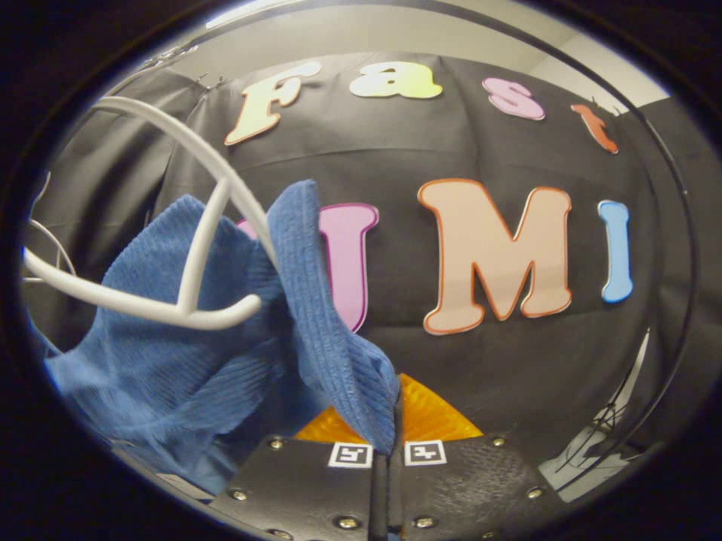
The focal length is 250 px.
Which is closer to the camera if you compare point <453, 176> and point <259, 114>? point <453, 176>
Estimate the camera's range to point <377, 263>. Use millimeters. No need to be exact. about 408 mm
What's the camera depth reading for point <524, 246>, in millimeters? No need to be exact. about 368 mm
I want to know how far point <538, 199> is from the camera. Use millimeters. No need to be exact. about 370 mm
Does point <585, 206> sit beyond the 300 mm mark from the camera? yes
